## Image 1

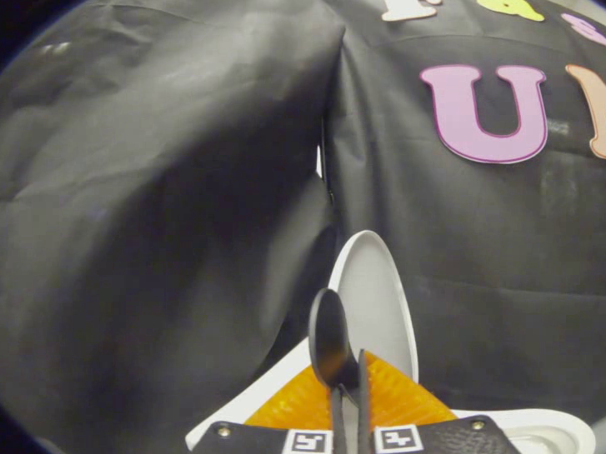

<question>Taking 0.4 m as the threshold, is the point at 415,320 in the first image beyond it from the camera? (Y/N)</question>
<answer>Y</answer>
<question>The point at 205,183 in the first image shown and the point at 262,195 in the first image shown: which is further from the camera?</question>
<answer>the point at 262,195 in the first image shown</answer>
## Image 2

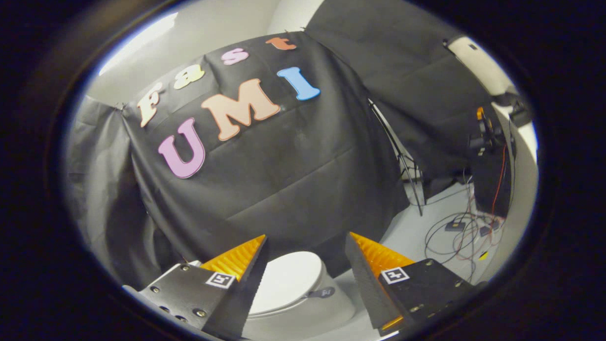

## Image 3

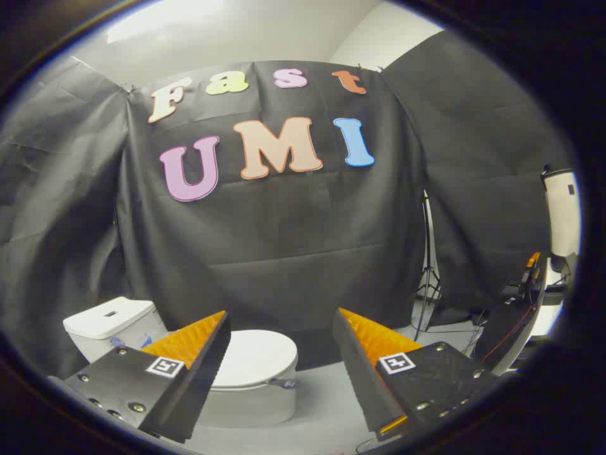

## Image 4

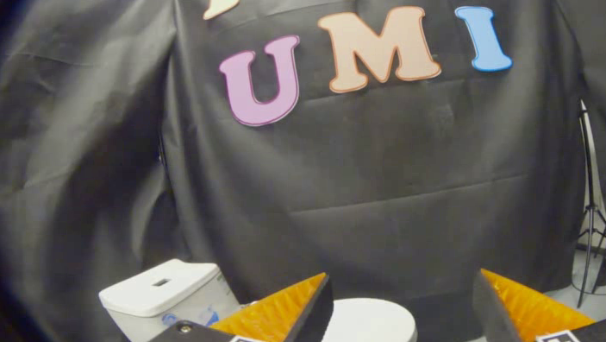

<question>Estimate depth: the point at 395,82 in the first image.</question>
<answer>0.634 m</answer>
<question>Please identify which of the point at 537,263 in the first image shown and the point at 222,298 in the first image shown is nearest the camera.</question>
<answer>the point at 222,298 in the first image shown</answer>
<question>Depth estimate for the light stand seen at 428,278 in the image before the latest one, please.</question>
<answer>1.028 m</answer>
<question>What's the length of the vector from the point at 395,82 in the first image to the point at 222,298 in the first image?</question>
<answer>0.735 m</answer>
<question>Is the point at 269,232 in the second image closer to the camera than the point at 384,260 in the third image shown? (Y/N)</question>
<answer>Y</answer>
